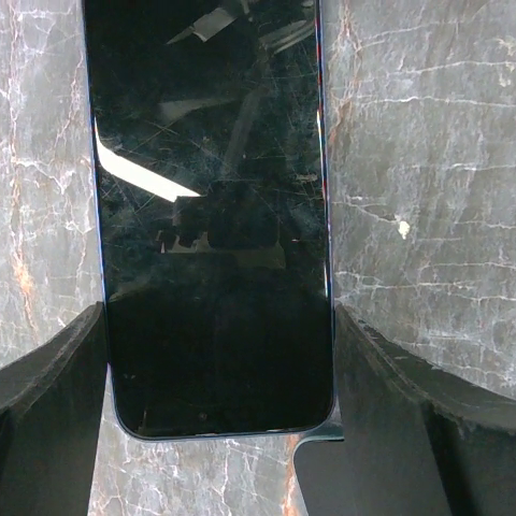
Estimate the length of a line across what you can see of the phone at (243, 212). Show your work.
Physical size ≈ 6.8 cm
Edge pixels: (99, 221), (327, 208)
Apparent size = √((327 − 99)² + (221 − 208)²) = 228 px
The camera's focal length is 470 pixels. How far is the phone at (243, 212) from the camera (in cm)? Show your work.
Distance from the camera = focal length × physical size ÷ apparent size = 470 × 6.8 ÷ 228 = 14.0 cm
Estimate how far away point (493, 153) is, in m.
0.122
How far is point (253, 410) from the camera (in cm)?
14.3
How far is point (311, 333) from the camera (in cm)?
14.1
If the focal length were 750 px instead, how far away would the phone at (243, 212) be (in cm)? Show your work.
Distance from the camera = focal length × physical size ÷ apparent size = 750 × 6.8 ÷ 228 = 22.4 cm
